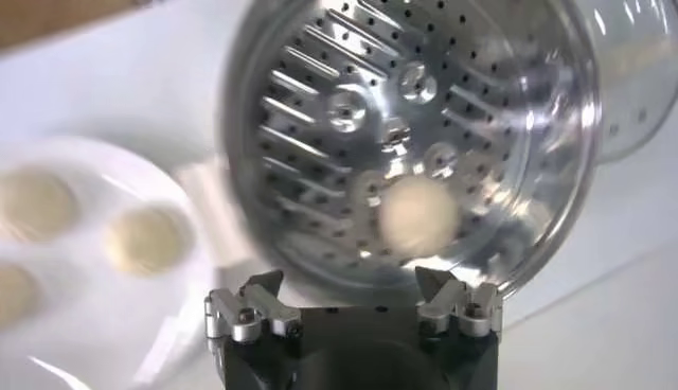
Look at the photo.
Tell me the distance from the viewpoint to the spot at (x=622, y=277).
569 mm
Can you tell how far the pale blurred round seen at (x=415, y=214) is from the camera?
292 mm
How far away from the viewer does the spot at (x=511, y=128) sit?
347 mm
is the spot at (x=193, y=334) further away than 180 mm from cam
Yes
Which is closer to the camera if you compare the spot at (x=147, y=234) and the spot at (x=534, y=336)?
The spot at (x=147, y=234)
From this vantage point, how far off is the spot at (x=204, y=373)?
474 mm
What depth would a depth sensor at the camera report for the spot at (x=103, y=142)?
410 mm
